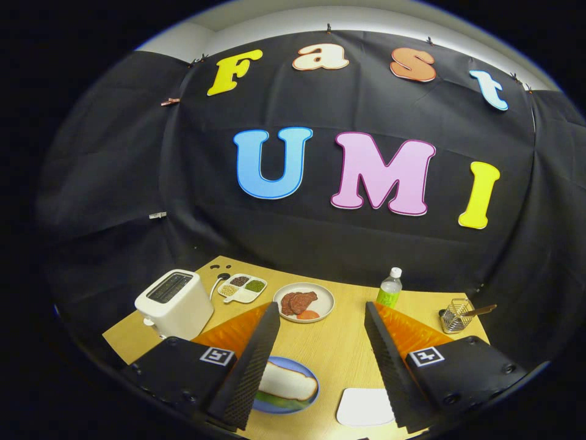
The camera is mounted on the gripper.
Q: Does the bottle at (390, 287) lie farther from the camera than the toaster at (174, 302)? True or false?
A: True
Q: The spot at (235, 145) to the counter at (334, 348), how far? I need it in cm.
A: 88.2 cm
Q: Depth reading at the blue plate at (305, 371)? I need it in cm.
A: 33.7 cm
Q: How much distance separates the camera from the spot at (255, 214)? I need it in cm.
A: 81.9 cm
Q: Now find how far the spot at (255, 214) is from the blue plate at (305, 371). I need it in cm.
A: 66.6 cm
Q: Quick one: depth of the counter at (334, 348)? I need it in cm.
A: 40.9 cm
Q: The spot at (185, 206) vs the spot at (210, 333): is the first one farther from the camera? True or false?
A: True
